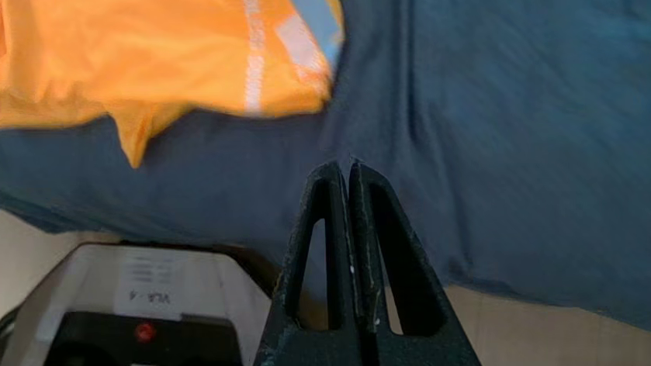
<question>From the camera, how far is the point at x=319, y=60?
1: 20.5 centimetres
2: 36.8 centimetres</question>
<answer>2: 36.8 centimetres</answer>
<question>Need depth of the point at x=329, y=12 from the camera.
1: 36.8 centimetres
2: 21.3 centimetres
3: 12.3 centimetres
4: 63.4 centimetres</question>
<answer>1: 36.8 centimetres</answer>
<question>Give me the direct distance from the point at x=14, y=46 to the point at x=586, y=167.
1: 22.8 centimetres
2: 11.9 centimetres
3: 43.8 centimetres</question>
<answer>3: 43.8 centimetres</answer>
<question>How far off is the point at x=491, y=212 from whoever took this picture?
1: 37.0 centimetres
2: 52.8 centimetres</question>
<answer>1: 37.0 centimetres</answer>
